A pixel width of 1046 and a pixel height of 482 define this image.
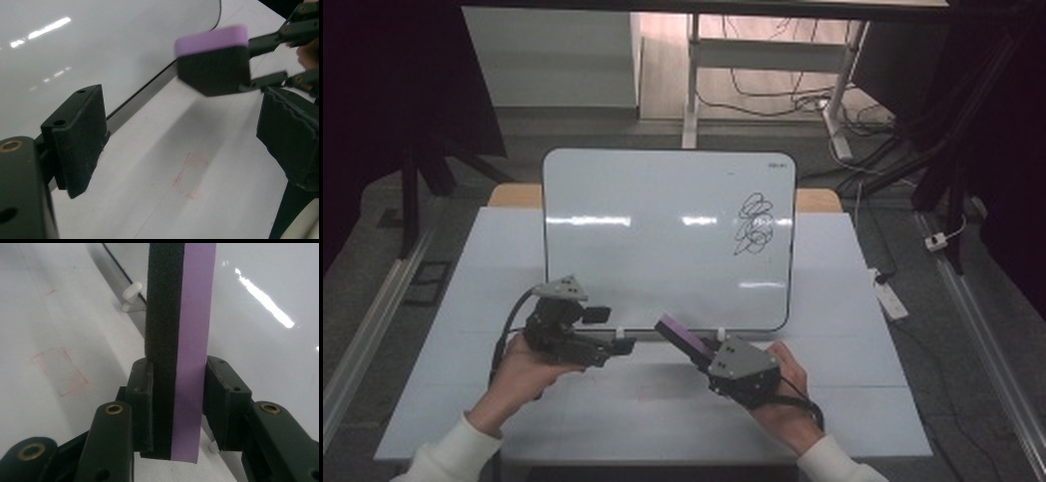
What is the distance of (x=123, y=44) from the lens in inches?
8.56

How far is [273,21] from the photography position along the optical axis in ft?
1.41

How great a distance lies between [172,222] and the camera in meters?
0.20

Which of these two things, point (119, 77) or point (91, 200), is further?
point (119, 77)

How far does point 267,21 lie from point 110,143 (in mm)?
404

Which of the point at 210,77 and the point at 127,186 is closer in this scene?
the point at 210,77

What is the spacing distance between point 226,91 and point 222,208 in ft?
0.39

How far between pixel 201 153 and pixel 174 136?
0.04 meters

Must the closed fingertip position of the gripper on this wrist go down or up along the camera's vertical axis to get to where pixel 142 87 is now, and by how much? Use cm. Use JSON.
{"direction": "up", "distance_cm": 2.8}

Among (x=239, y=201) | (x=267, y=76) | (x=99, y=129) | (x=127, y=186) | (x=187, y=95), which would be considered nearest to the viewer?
(x=99, y=129)

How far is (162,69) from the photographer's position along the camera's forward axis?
0.812 feet

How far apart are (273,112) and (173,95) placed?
180mm

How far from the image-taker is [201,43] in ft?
0.47

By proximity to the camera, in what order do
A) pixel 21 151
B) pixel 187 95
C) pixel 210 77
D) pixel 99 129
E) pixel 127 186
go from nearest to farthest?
pixel 21 151, pixel 99 129, pixel 210 77, pixel 127 186, pixel 187 95

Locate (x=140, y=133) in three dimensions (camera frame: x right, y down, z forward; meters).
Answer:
(-0.021, 0.015, 0.233)

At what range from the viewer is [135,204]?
0.648ft

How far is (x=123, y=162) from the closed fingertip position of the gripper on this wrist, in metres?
0.12

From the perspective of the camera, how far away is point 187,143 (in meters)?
0.24

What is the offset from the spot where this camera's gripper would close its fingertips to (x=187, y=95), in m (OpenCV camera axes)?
(0.027, -0.025, 0.169)

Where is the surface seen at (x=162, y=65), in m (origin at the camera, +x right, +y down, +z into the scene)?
(0.004, -0.062, 0.247)

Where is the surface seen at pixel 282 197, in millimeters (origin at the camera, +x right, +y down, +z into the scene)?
(140, 89, 239)

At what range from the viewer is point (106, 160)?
0.688 ft

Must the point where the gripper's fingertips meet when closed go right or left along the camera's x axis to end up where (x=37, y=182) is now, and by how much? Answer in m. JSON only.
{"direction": "left", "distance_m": 0.042}

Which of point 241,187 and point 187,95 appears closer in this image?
point 241,187

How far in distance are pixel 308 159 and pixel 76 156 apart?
8.4 cm

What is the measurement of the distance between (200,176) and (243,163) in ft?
0.20

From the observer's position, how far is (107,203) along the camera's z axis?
192mm
